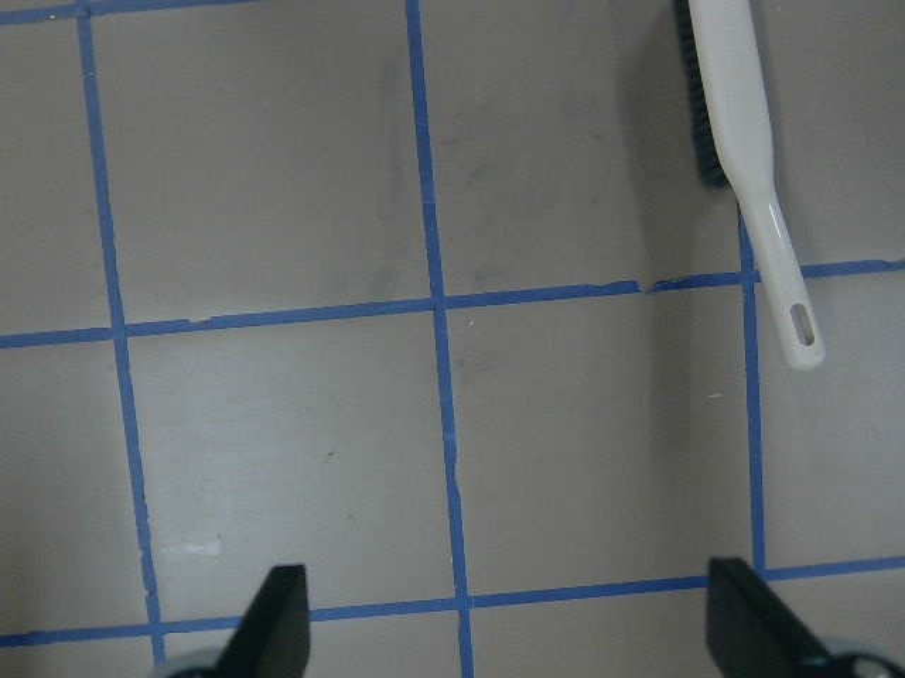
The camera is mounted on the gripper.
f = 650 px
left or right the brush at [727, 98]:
Right.
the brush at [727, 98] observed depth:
44.4 centimeters.
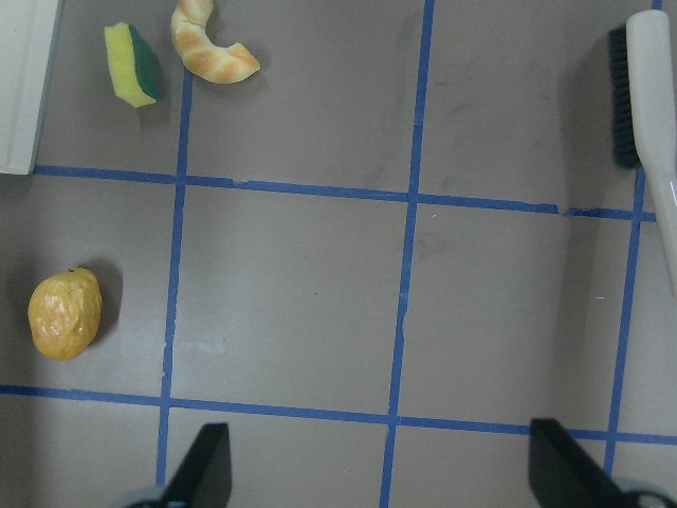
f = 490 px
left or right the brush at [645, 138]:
Right.
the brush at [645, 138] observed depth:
46.3 centimeters.
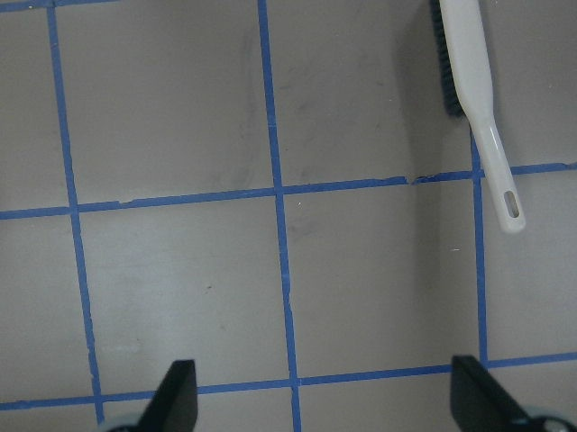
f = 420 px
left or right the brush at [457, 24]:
Right.
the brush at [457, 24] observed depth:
44.4 centimeters.
